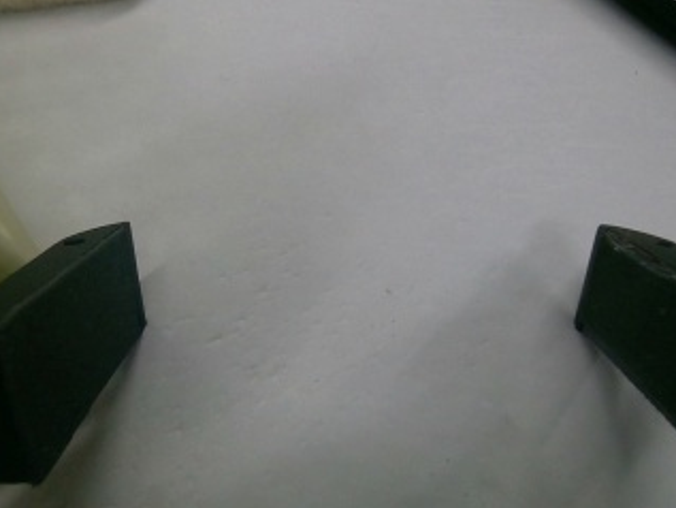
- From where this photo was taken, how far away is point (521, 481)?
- roughly 3.4 inches
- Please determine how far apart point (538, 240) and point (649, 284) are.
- roughly 1.6 inches
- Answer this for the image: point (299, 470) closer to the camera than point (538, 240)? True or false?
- true
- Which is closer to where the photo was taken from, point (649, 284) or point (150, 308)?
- point (649, 284)
